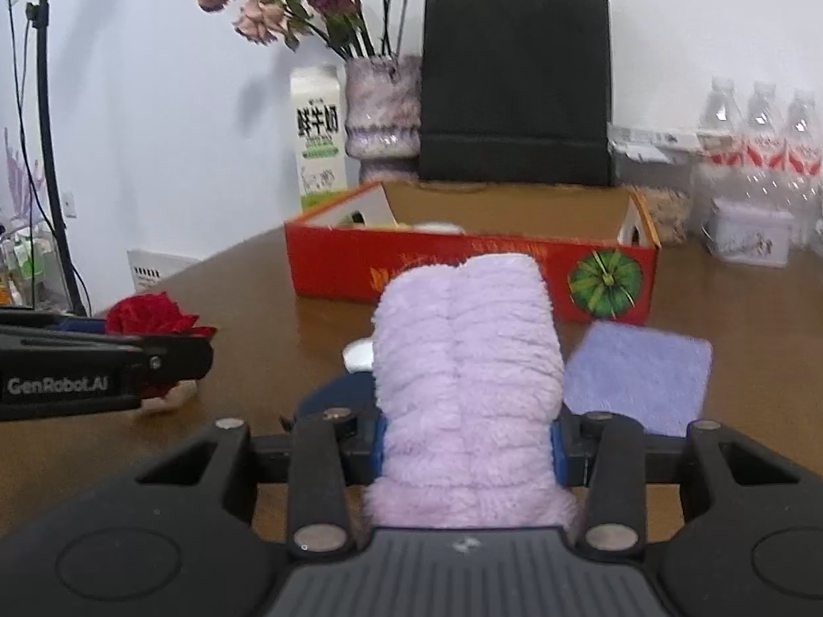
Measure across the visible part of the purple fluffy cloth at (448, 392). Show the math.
True size ≈ 4.2 cm
Endpoints: (376, 394), (562, 389)
Apparent size = √((562 − 376)² + (394 − 389)²) = 186 px
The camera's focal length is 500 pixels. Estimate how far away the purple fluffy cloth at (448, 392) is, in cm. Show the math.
Distance = focal length × true size / apparent size = 500 × 4.2 / 186 = 11.3 cm
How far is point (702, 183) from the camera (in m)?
0.579
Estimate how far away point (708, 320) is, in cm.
39.0
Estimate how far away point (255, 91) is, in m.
0.845
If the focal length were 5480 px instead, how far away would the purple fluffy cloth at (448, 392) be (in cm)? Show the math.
Distance = focal length × true size / apparent size = 5480 × 4.2 / 186 = 123.7 cm
